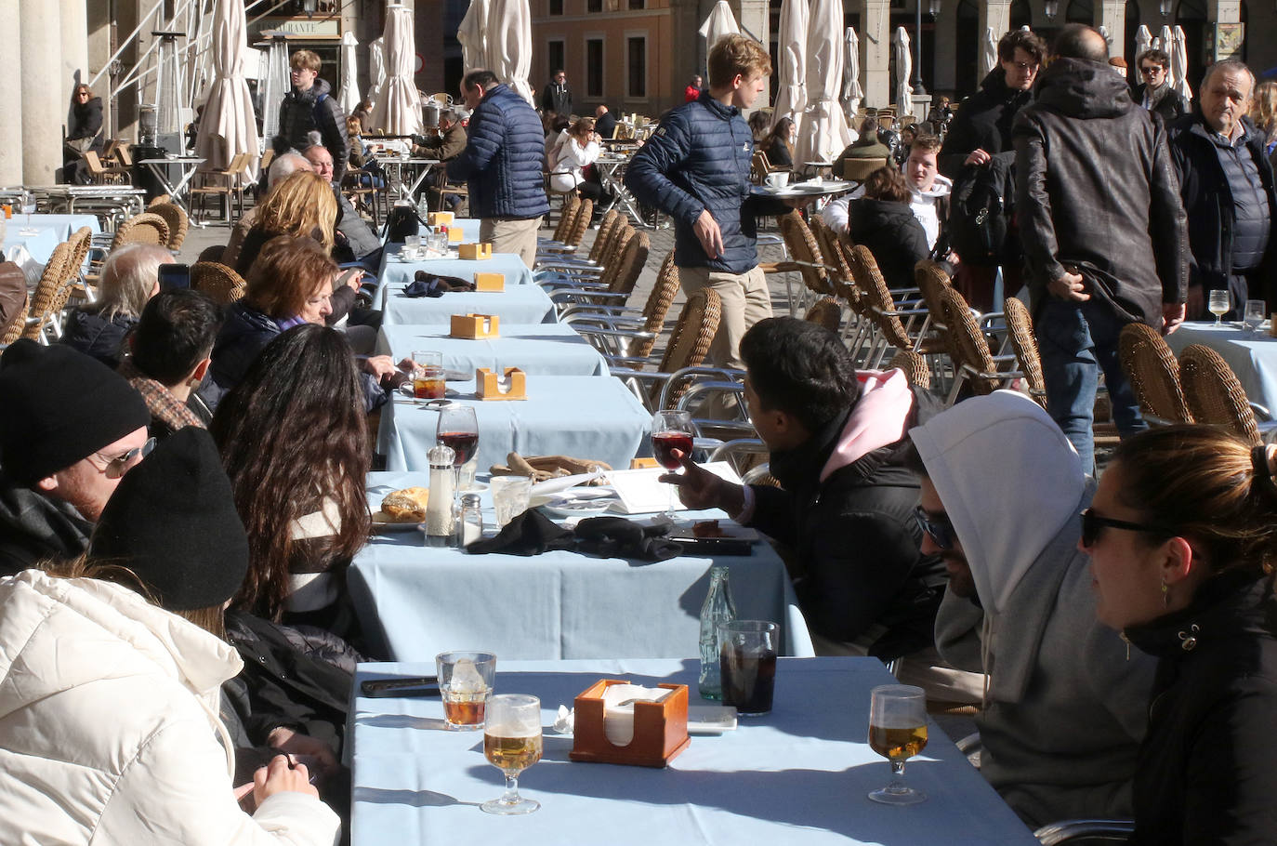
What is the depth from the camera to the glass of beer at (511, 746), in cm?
216.0
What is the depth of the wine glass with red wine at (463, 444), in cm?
374.8
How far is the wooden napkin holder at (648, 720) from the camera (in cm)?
229.3
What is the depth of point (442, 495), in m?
3.553
